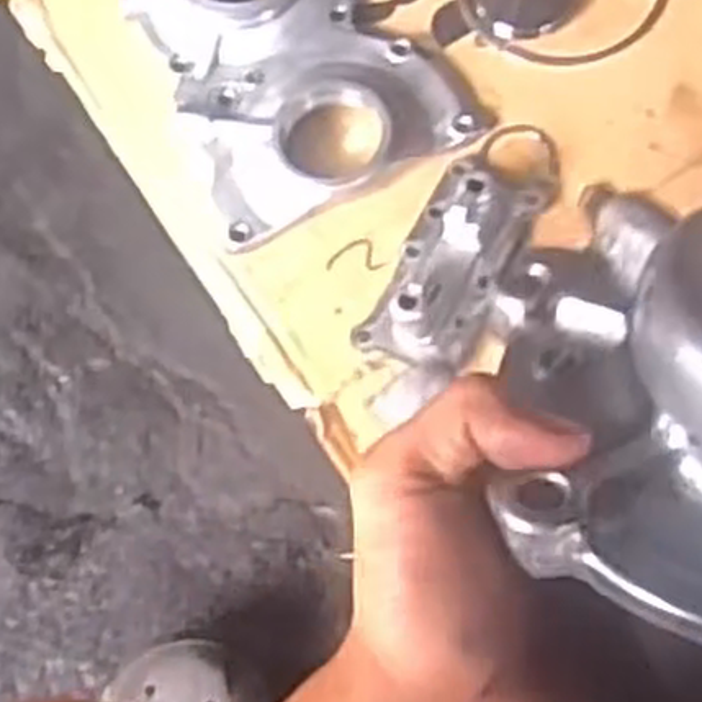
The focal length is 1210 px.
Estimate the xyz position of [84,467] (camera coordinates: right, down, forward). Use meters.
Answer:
(-0.189, 0.083, 0.863)

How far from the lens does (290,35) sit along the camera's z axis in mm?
935

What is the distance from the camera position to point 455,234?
33.44 inches

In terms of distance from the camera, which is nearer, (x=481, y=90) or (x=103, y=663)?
(x=103, y=663)

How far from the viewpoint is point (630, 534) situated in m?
0.280

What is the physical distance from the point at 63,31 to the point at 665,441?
31.45 inches

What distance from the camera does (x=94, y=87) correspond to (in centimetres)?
95.2

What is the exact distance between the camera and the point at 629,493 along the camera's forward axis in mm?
284

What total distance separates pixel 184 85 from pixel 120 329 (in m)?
0.195

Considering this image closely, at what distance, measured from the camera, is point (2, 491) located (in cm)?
86.6

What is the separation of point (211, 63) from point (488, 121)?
0.708 feet

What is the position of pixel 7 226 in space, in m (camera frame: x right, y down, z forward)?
(-0.261, -0.094, 0.934)

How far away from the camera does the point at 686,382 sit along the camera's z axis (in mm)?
279

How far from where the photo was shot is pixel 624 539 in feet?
0.914

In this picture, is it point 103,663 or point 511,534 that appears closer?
point 511,534

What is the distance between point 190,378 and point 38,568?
0.552ft

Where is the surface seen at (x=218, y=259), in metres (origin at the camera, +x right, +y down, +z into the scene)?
(-0.097, -0.067, 0.891)

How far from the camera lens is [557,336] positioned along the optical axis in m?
0.339

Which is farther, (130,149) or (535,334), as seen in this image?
(130,149)

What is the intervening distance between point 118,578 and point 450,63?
451 millimetres

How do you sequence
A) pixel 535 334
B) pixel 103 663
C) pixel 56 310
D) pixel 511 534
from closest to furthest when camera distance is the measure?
pixel 511 534 → pixel 535 334 → pixel 103 663 → pixel 56 310

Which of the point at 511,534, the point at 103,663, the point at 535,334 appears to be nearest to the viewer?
the point at 511,534

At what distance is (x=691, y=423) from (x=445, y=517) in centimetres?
6.3
